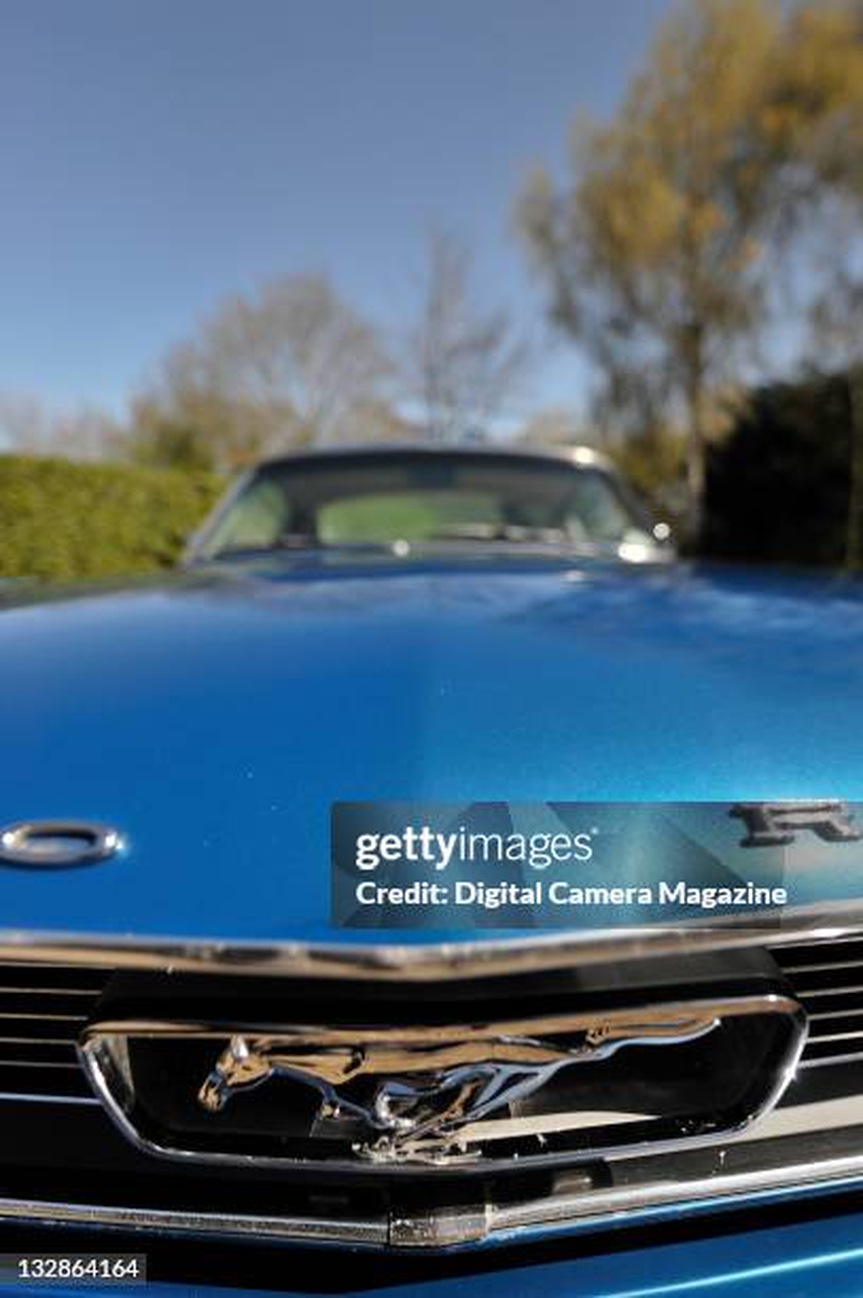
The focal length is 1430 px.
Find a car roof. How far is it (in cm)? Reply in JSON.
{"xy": [439, 450], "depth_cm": 439.8}
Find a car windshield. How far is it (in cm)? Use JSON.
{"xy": [427, 503], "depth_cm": 437.8}
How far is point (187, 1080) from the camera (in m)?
1.890
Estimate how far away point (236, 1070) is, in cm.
186.7
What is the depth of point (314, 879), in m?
1.856
